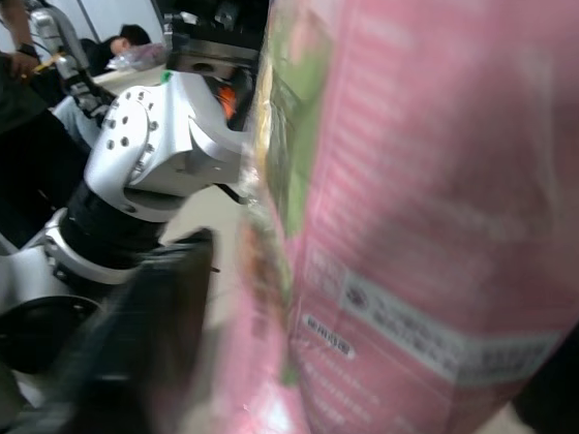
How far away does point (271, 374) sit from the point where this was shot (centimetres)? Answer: ~9cm
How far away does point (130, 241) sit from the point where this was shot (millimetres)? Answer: ~246mm
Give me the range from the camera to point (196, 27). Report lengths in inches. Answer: ~5in
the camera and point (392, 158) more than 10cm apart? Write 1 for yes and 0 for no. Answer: 0
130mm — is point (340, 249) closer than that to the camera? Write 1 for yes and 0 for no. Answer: 1
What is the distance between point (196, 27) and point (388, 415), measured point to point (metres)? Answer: ~0.11m
